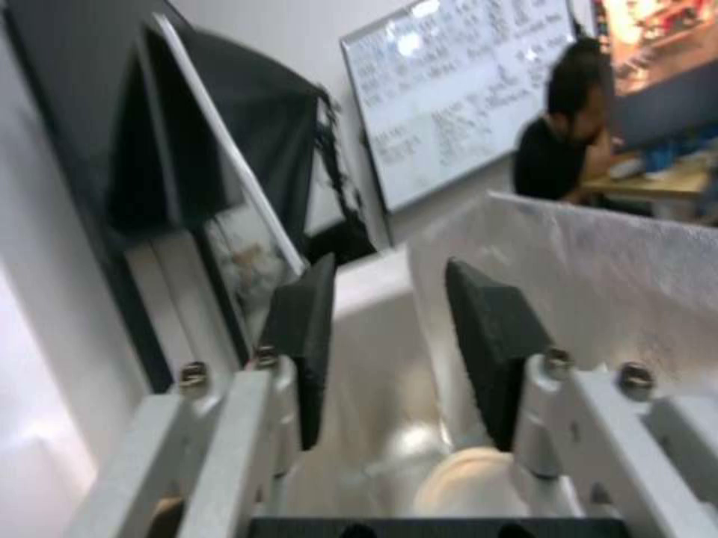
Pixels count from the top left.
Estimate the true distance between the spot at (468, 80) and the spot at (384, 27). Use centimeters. Around 57.3 centimeters.
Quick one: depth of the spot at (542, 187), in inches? 56.7 inches, roughly.
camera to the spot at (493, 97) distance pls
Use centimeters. Approximately 229.7 centimeters.
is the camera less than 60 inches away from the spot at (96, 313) Yes
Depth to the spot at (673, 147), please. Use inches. 40.2 inches or so.
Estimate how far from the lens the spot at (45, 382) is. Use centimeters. Looks like 65.8 centimeters.
